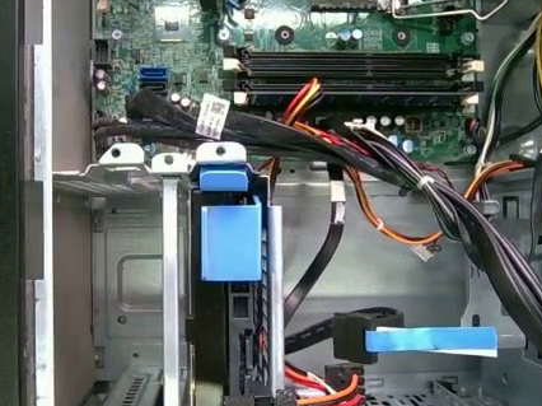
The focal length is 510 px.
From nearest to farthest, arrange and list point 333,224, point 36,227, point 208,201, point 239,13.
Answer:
point 36,227, point 208,201, point 333,224, point 239,13

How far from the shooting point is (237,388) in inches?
7.00

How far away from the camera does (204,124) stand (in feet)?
0.81

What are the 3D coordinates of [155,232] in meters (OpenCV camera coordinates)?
(-0.074, 0.019, 0.322)

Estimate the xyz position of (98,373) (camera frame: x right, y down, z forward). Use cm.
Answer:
(-11.0, 10.9, 31.2)

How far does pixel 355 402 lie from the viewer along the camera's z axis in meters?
0.19

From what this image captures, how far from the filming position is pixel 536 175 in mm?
263

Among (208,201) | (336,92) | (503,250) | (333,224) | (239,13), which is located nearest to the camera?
(208,201)

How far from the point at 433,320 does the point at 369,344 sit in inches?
8.49

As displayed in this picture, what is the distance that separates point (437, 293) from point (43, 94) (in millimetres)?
280

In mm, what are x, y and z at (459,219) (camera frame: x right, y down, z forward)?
(94, 8, 259)

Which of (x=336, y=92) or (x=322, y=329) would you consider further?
(x=336, y=92)

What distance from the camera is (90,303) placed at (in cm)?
30.6

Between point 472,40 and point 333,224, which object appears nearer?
point 333,224

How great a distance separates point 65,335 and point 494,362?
257mm

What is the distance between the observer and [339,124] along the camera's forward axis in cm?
28.0

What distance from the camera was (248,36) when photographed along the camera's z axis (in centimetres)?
31.9

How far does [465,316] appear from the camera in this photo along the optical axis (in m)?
0.28

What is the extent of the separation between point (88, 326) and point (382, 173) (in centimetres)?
19.4

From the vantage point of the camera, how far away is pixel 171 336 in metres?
0.17

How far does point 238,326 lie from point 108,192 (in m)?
0.14

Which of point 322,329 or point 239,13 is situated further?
point 239,13

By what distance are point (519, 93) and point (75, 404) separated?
33.1 centimetres
